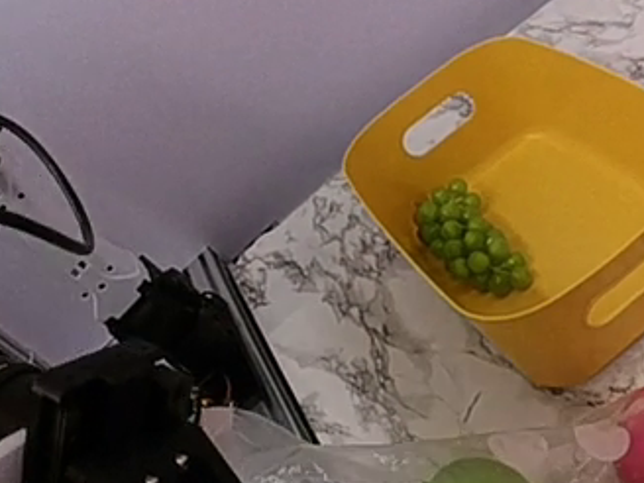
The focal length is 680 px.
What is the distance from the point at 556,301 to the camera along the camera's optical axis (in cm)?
37.3

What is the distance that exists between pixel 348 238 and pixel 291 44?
275 mm

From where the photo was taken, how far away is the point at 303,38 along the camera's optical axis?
0.839 m

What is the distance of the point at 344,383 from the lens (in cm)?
60.1

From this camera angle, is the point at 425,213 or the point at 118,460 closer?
the point at 118,460

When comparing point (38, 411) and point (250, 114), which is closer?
point (38, 411)

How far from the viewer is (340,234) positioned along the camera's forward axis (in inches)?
29.82

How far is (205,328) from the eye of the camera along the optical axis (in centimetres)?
69.5

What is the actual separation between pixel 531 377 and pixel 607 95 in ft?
0.764

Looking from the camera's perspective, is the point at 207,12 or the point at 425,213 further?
the point at 207,12

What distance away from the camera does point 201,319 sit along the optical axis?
693 millimetres

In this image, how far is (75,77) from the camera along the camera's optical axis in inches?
30.12

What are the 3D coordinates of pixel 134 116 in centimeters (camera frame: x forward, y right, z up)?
(80.9, -23.2, 15.4)

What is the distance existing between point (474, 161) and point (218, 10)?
367mm

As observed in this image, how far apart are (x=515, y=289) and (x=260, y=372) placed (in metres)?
0.274

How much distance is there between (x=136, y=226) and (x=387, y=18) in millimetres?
426

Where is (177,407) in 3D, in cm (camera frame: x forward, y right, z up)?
(24.8, -5.5, -6.2)

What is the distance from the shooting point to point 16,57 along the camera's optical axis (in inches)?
28.74

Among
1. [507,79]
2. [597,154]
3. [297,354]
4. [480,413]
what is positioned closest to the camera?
[480,413]

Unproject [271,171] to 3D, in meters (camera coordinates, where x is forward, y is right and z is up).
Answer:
(0.902, -0.067, 0.093)

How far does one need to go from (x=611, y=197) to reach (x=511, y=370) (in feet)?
0.585

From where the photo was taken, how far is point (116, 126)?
0.806 meters

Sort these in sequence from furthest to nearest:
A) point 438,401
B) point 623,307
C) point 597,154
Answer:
point 597,154 > point 438,401 > point 623,307
